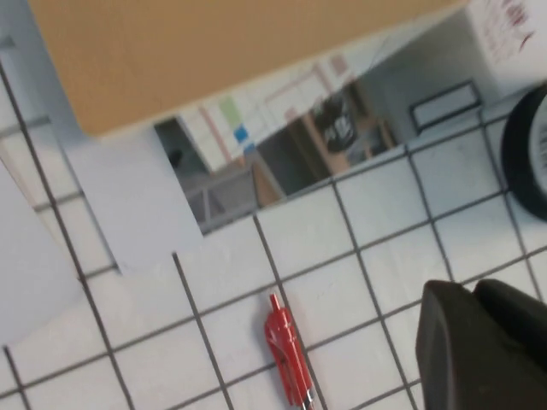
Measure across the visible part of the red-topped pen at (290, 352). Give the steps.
Physical span ≈ 1.5 cm
Endpoints: (274, 357), (301, 349)
Apparent span = √((301 - 274)² + (357 - 349)²) = 28 px
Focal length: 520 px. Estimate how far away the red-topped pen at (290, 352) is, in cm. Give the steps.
Distance = focal length × physical span / apparent span = 520 × 1.5 / 28 = 27.9 cm
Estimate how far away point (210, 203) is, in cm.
27.6
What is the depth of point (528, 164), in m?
0.29
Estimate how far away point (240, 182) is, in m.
0.28
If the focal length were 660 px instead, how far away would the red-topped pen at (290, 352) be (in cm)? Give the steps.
Distance = focal length × physical span / apparent span = 660 × 1.5 / 28 = 35.4 cm
